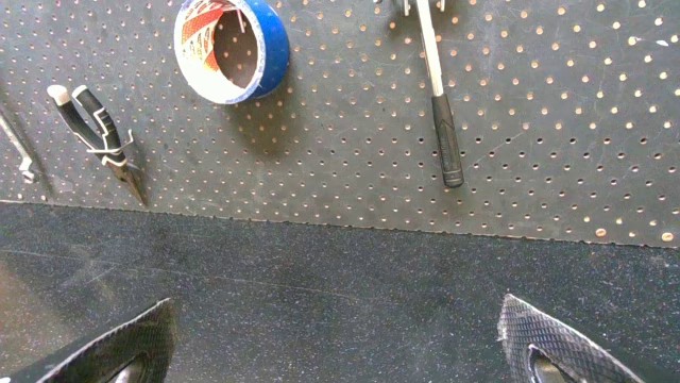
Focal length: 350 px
The three-part move needed to put the fingertips on the tape roll at (232, 51) is 0.112 m to the left, 0.035 m up and 0.298 m forward.
The Euclidean distance from the gripper fingertips to the pegboard at (315, 154) is 0.285 m.
The hammer at (449, 154) is positioned to the gripper's right.
The fingertips would draw level with the hammer at (449, 154) after a forward move of 0.235 m.
